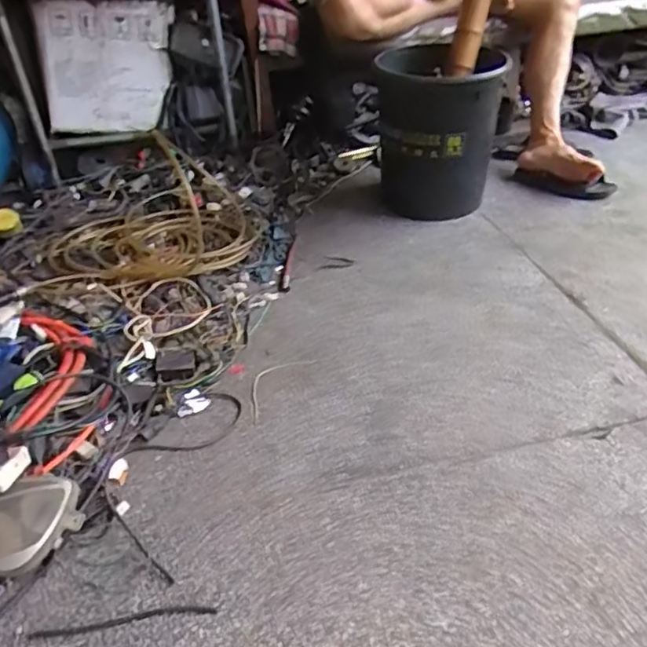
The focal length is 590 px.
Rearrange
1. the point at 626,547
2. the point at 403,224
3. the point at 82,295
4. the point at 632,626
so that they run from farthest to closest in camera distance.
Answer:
the point at 403,224 > the point at 82,295 > the point at 626,547 > the point at 632,626

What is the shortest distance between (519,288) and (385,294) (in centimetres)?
28.6

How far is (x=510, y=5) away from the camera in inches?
72.03

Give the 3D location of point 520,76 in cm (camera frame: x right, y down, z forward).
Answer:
(64.6, -81.1, 194.7)

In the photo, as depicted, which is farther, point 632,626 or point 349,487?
point 349,487

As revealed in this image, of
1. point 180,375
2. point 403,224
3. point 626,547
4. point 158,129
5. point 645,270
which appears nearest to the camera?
point 626,547

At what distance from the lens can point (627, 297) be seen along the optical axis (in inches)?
48.81

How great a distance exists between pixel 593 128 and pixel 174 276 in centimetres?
164.3

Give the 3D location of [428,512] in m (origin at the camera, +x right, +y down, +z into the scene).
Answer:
(0.147, 0.264, 0.830)

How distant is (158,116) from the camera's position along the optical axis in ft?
5.640

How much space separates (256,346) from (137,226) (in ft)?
1.796

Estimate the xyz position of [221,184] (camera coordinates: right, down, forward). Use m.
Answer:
(-0.284, -0.389, 1.653)

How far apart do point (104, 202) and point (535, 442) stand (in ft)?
4.090

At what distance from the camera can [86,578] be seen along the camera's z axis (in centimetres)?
76.9

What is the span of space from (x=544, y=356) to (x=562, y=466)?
263mm

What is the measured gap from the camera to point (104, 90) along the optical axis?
163.9cm

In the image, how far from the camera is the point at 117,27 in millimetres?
1888

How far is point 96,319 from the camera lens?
3.590 feet

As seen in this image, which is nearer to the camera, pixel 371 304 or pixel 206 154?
pixel 371 304

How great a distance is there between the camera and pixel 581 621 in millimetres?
701

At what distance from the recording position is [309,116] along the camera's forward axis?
1953mm

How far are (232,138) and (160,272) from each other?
651 millimetres

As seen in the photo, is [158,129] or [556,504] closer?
[556,504]
